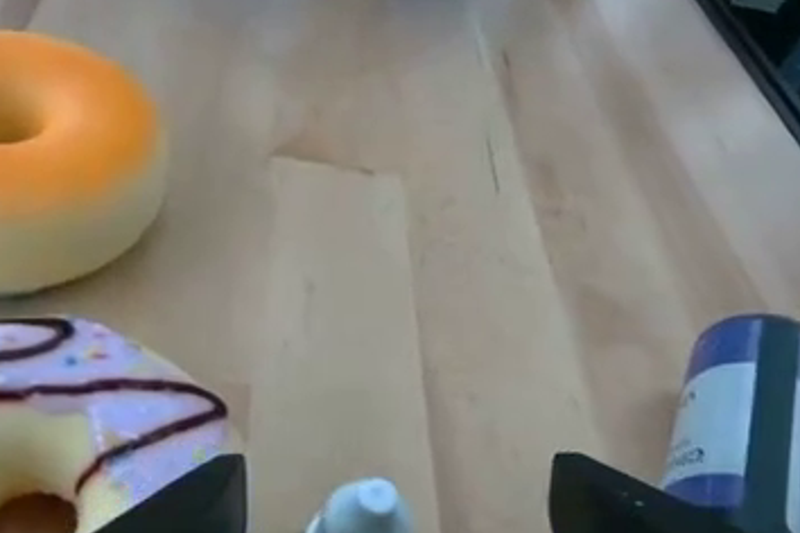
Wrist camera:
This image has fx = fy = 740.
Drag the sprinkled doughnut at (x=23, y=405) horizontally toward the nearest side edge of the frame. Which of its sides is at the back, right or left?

right

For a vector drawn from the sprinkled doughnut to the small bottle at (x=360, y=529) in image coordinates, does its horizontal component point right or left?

right

